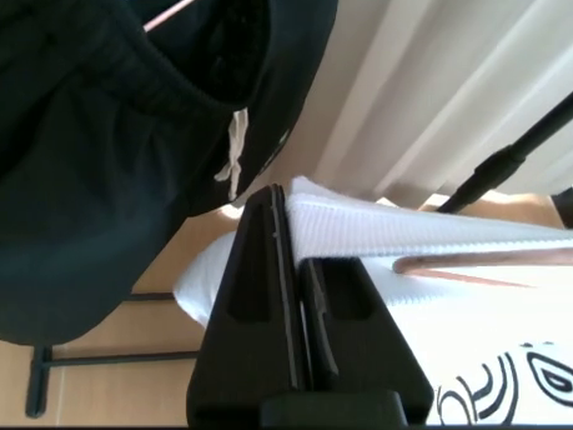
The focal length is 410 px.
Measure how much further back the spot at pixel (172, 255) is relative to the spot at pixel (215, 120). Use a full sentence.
The spot at pixel (172, 255) is farther from the camera than the spot at pixel (215, 120) by 33.7 inches.

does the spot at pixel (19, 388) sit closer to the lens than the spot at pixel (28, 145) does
nope

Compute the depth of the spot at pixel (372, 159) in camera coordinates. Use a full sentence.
Along the camera's viewing axis, the spot at pixel (372, 159) is 40.5 inches out.

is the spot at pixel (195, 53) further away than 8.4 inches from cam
yep

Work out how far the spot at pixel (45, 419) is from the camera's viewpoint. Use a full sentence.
The spot at pixel (45, 419) appears at a camera distance of 35.2 inches.

